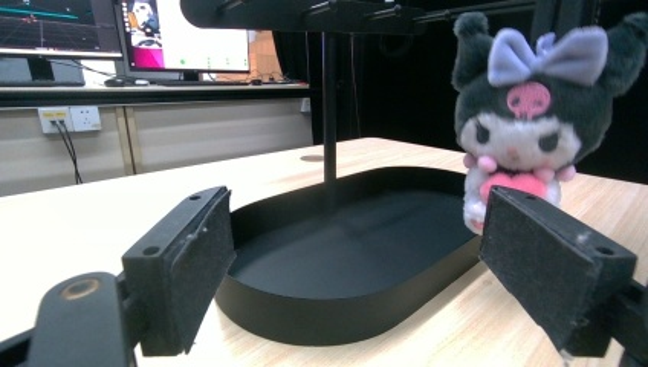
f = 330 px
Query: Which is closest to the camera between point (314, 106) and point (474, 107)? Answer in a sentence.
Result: Between point (314, 106) and point (474, 107), the one that comes first in depth is point (474, 107).
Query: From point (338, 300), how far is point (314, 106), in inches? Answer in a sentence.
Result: The estimated distance from point (314, 106) to point (338, 300) is 55.2 in.
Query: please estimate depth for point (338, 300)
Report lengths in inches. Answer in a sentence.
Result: From the viewpoint of this photo, point (338, 300) is 6.5 in away.
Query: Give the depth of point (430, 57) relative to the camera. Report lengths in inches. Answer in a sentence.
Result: The range from the camera to point (430, 57) is 40.7 in.
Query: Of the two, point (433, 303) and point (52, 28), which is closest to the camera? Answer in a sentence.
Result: Between point (433, 303) and point (52, 28), the one more in the foreground is point (433, 303).
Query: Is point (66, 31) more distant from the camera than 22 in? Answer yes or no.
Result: yes
